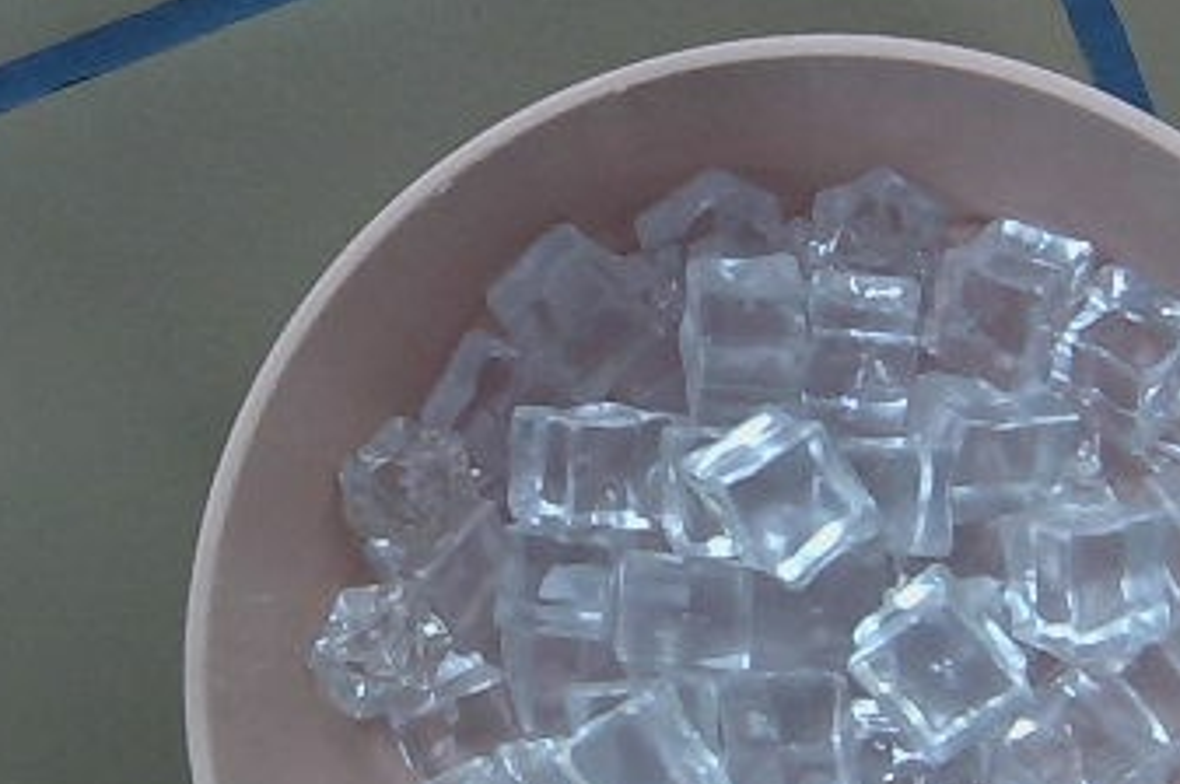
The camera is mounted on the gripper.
Can I get the width of the ice located at (775, 477)? No need to be exact. Reply in plain English.
2 centimetres wide.
